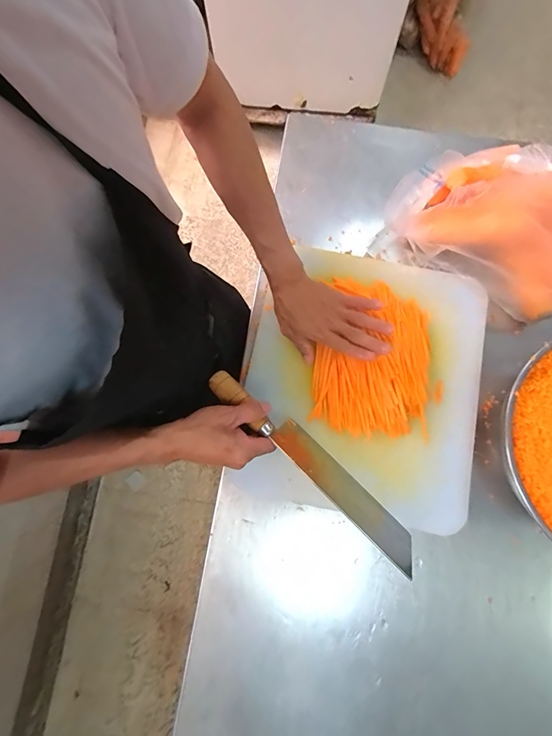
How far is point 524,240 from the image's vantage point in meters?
0.483

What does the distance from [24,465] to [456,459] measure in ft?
1.781

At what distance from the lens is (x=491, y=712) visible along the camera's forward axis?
484 millimetres

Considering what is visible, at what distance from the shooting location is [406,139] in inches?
25.23

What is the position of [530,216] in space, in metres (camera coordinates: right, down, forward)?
(0.342, -0.204, 0.466)

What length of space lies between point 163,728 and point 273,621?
4.492ft

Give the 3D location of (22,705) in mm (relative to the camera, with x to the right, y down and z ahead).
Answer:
(-869, 1159, 1187)

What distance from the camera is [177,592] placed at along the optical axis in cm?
132.4

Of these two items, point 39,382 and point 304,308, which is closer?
point 39,382

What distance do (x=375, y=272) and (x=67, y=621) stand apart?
170.7 cm

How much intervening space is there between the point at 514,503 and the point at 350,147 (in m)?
0.667

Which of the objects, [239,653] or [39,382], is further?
[239,653]

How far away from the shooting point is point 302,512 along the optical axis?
518 mm

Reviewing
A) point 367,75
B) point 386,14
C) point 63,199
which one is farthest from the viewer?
point 367,75

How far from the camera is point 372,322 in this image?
48.3 cm

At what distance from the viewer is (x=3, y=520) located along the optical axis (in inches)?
39.98

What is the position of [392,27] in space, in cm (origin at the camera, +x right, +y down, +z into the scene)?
(42.1, -122.6, 124.7)

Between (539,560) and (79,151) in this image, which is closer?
(79,151)

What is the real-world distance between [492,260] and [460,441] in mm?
268

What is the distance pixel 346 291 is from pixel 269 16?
151.1 cm

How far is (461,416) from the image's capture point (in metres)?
0.507

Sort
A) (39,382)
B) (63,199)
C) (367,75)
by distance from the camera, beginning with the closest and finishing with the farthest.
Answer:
(63,199), (39,382), (367,75)

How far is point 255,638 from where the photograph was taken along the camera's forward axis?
479mm
